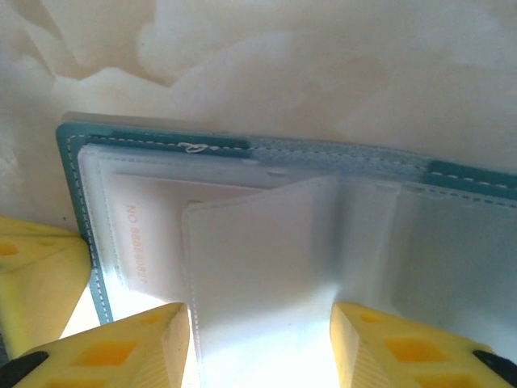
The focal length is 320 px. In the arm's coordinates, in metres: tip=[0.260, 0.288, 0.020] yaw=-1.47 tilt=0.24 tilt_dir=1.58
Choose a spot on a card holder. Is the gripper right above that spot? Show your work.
Card holder: at (242, 146)
Going straight down, the gripper lands at: (261, 315)
Gap right in the picture: about -0.007 m
Gap up in the picture: about 0.048 m
Picture right, in the arm's axes = (cos(yaw), sin(yaw)) = (cos(-1.47), sin(-1.47)) = (0.101, -0.995)
Picture up, in the arm's axes = (-sin(yaw), cos(yaw)) = (0.995, 0.101)
Move = gap right * picture right + gap up * picture up = -0.007 * (0.101, -0.995) + 0.048 * (0.995, 0.101) = (0.047, 0.012) m
Target = tip + move = (0.260, 0.288) + (0.047, 0.012) = (0.307, 0.300) m
Length of the move = sqrt(0.047^2 + 0.012^2) = 0.049 m
Lined up (within 0.02 m)? 0.049 >= 0.02, so no
